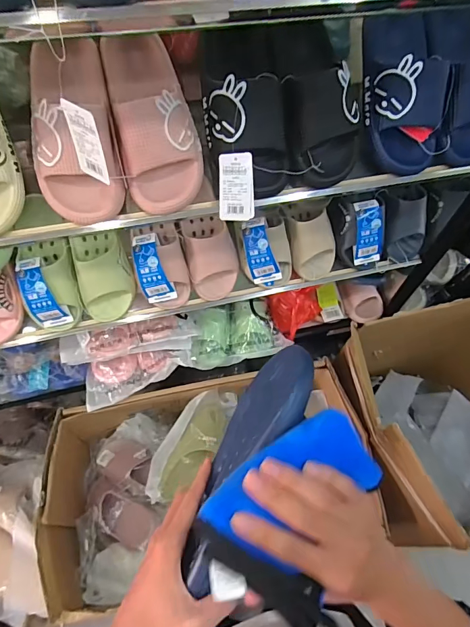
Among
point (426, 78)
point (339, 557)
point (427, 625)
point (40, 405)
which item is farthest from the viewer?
point (40, 405)

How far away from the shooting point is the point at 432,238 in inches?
33.87

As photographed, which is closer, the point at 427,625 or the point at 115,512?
the point at 427,625

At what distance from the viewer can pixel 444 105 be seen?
58.9 centimetres

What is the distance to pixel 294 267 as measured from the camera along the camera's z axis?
83.2 centimetres

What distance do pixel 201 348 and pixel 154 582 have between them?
25.23 inches

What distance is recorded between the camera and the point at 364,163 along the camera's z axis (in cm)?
64.9

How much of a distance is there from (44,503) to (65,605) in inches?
7.82

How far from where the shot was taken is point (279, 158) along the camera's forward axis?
58.7 cm

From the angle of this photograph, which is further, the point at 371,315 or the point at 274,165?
the point at 371,315

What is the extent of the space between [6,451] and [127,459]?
301mm

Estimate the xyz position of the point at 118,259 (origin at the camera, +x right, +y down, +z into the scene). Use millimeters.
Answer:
(-219, -101, 741)

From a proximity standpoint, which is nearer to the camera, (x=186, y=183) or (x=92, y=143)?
(x=92, y=143)

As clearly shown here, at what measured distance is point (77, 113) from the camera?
1.326 feet

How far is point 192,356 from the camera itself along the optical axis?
94.9 centimetres

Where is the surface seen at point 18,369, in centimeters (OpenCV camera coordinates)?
(-50.5, 13.0, 92.0)

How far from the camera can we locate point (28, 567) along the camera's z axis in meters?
0.861

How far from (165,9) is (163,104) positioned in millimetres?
136

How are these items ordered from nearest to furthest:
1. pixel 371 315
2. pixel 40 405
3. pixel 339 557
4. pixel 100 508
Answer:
pixel 339 557 < pixel 100 508 < pixel 371 315 < pixel 40 405

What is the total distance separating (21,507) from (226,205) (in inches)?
32.17

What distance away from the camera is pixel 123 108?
0.498 metres

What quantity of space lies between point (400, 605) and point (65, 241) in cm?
73.4

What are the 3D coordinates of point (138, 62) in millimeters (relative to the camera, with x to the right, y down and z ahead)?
(-134, -349, 548)
